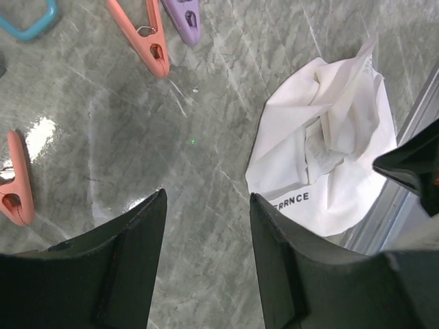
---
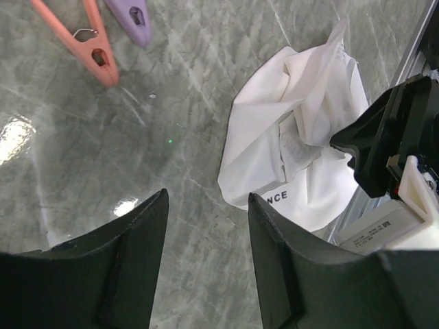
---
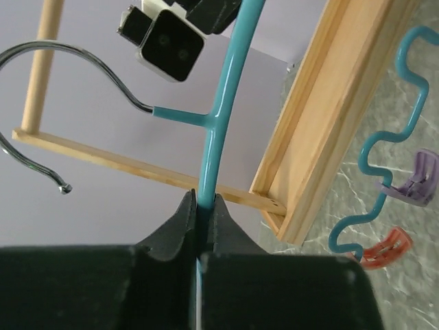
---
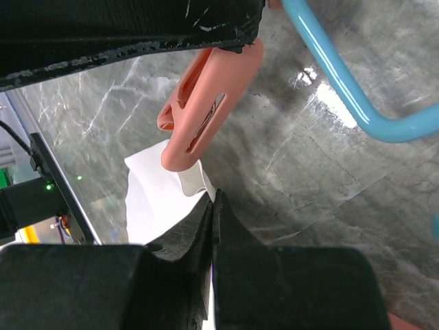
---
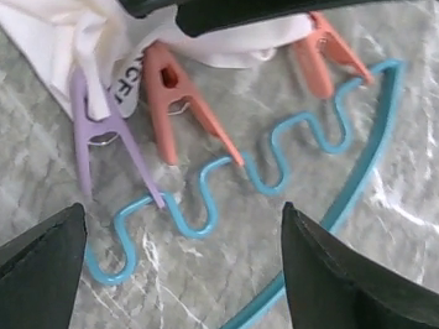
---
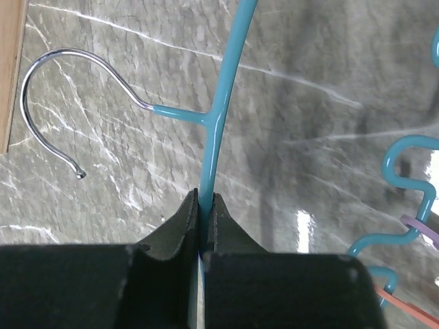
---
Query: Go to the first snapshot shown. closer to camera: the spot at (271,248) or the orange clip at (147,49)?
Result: the spot at (271,248)
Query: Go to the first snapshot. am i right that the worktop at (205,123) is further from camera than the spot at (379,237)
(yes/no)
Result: no
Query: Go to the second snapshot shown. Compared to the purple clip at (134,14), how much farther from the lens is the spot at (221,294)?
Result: 8.3 cm
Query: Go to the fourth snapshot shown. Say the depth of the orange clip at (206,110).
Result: 8.6 cm
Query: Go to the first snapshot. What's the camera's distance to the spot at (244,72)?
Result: 23.8 cm
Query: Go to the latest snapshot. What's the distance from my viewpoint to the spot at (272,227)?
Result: 18.8 cm
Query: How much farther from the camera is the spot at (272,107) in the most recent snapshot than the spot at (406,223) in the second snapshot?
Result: 3.9 cm
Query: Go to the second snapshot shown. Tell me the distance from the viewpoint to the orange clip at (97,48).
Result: 16.3 cm
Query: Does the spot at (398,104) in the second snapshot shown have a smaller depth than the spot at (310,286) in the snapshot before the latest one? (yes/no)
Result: no
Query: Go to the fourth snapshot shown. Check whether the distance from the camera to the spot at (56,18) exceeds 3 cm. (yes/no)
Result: yes
